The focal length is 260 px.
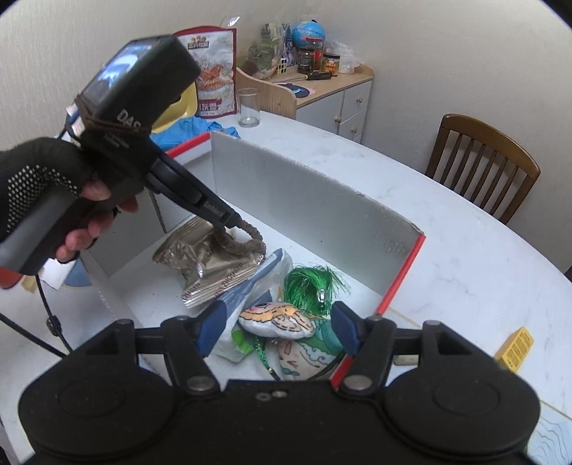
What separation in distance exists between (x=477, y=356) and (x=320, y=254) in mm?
259

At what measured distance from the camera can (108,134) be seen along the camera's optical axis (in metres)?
0.107

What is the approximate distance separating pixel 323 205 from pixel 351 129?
853 mm

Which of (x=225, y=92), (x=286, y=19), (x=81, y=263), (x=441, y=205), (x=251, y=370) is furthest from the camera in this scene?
(x=286, y=19)

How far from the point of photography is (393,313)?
275 millimetres

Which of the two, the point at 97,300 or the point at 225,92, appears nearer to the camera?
the point at 97,300

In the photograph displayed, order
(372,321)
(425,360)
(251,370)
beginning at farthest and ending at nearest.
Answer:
(251,370), (372,321), (425,360)

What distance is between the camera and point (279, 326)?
19.2cm

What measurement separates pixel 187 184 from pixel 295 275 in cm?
14.0

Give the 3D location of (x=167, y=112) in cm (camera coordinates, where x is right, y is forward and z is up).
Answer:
(-24.3, 48.8, 28.2)

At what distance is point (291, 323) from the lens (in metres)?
0.194

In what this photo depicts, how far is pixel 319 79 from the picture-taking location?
2.491ft

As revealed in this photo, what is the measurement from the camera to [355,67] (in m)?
0.895

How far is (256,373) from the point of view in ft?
0.752

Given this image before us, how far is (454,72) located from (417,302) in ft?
3.138

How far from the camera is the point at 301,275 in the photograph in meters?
0.252

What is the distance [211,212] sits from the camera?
17.6cm

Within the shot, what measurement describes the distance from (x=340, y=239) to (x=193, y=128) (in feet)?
1.159

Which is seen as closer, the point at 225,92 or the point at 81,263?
the point at 81,263

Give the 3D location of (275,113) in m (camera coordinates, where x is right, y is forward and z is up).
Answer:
(-0.013, 0.615, 0.326)

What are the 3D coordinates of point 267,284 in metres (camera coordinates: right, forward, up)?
(-0.011, 0.229, -0.035)

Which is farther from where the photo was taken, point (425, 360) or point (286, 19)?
point (286, 19)

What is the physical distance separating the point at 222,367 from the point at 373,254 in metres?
0.185
